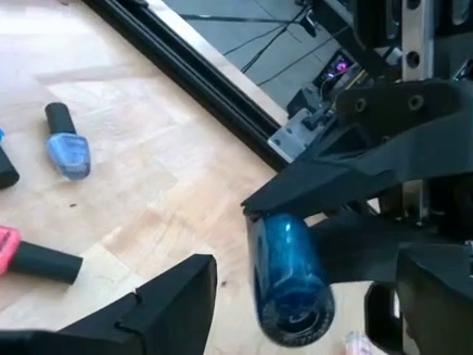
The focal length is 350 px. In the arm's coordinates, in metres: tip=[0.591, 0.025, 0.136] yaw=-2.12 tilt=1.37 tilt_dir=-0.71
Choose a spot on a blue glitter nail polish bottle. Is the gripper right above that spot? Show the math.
Blue glitter nail polish bottle: at (289, 277)
Going straight down, the gripper lands: below the picture
Gap right in the picture ≈ -0.013 m
Gap up in the picture ≈ -0.021 m, ignoring height (the point only appears above the landing spot because of the viewpoint)
Picture right, in the arm's axes = (cos(yaw), sin(yaw)) = (cos(-2.12), sin(-2.12)) = (-0.522, -0.853)
Picture up, in the arm's axes = (-sin(yaw), cos(yaw)) = (0.853, -0.522)
Move = gap right × picture right + gap up × picture up = -0.013 × (-0.522, -0.853) + (-0.021) × (0.853, -0.522) = (-0.011, 0.022) m
Goal = tip + move = (0.591, 0.025) + (-0.011, 0.022) = (0.580, 0.047) m
Length of the move = √((-0.011)² + 0.022²) = 0.025 m
Lined up (within 0.02 m)? 0.025 ≥ 0.02, so no
